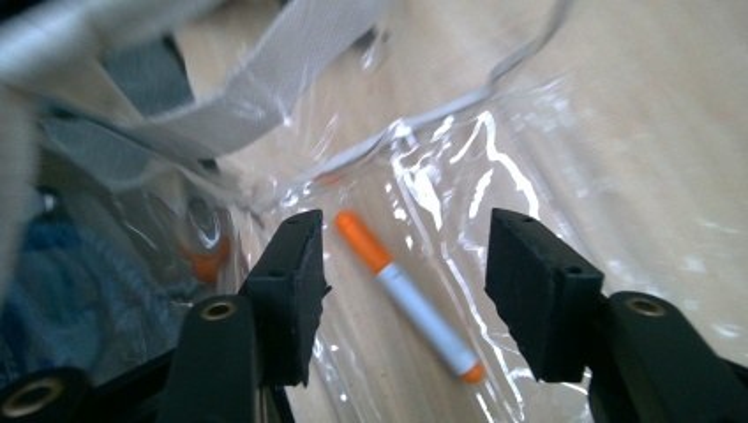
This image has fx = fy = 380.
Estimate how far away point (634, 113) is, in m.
0.281
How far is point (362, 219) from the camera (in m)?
0.265
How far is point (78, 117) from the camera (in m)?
0.080
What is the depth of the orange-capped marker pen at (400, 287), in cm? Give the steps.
Physical size ~ 13.9 cm
Opposite edges: (338, 214), (479, 381)
Apparent size = sqrt((479 - 338)**2 + (381 - 214)**2) = 219 px
Distance = focal length * physical size / apparent size = 380 * 13.9 / 219 = 24.1 cm
